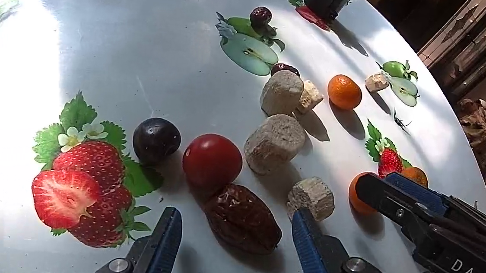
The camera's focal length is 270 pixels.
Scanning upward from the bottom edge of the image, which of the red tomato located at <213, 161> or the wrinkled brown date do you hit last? the red tomato
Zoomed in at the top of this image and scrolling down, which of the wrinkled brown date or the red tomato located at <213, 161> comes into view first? the red tomato
